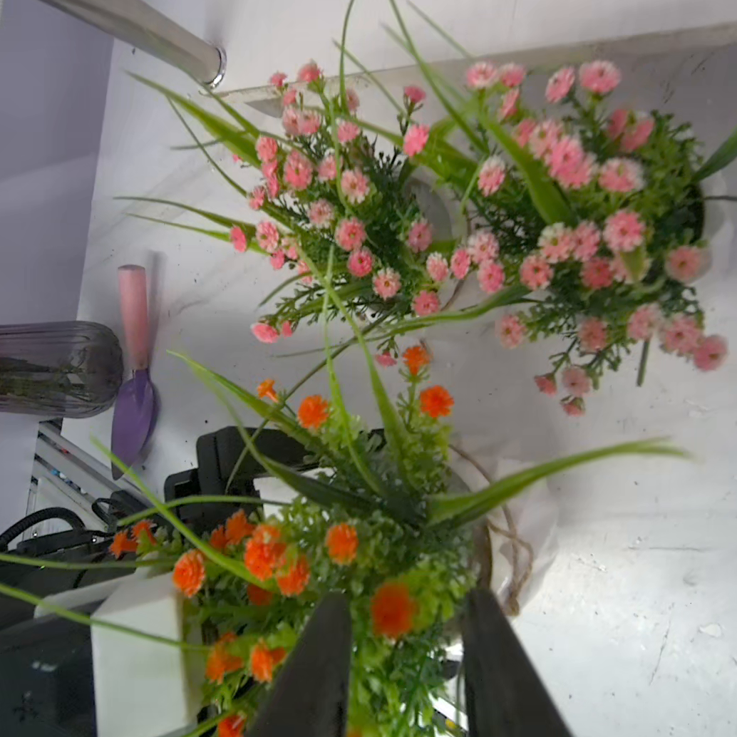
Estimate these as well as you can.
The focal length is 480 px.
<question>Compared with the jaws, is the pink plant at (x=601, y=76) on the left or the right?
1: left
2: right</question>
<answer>2</answer>
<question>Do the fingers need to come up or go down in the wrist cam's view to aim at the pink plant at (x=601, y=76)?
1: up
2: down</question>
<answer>1</answer>
